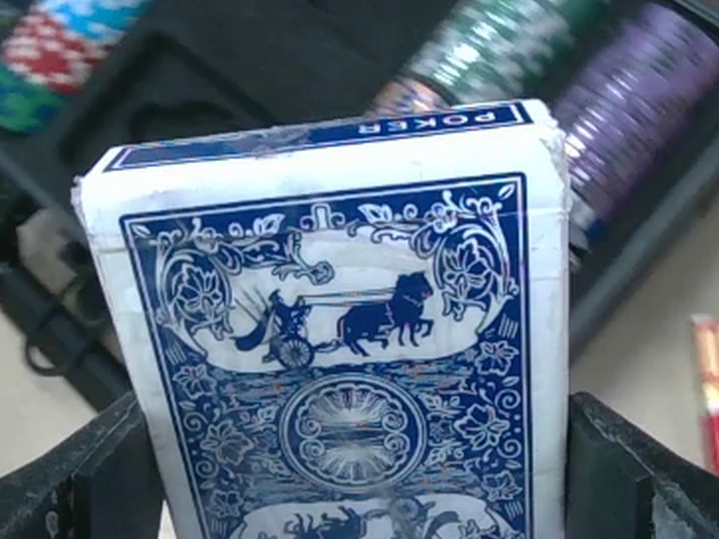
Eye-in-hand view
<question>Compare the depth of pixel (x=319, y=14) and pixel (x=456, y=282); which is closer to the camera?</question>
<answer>Pixel (x=456, y=282).</answer>
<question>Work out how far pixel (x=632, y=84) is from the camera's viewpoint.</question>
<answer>28.2 centimetres.</answer>
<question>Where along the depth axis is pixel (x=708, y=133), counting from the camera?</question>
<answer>28.7 centimetres.</answer>
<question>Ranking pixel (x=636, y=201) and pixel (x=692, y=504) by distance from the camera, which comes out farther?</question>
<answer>Pixel (x=636, y=201).</answer>
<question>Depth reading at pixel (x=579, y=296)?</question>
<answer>28.3 centimetres.</answer>
